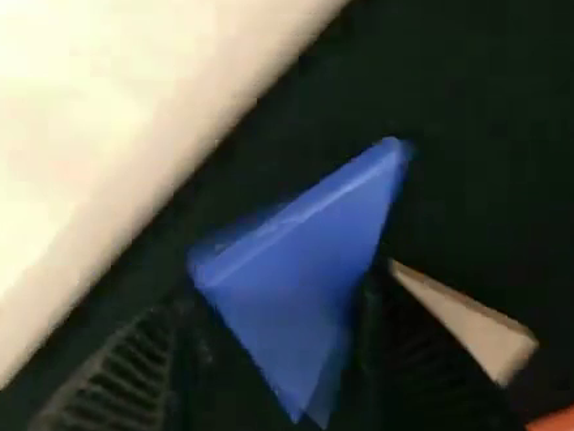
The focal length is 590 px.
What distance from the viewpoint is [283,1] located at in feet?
0.326

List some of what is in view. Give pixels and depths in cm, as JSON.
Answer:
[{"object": "dark blue triangle", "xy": [299, 284], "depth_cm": 11.4}]

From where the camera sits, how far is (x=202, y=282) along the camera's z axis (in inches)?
4.51

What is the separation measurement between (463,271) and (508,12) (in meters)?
0.050

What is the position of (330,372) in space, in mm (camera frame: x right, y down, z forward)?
(9, 33, 122)

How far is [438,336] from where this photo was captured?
0.340ft

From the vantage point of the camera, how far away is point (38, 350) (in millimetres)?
127

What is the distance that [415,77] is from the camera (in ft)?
0.349

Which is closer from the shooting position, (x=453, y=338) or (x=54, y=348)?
(x=453, y=338)

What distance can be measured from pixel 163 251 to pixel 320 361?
0.128ft

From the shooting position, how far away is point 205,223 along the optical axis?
11.7 cm

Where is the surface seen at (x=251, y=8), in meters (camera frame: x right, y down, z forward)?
(-0.006, -0.035, 0.100)

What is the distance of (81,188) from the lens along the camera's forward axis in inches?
4.43

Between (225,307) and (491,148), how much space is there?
60mm

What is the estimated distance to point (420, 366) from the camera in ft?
0.318

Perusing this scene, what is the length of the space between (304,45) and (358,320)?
53 mm

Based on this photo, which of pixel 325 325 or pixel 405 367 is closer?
pixel 405 367
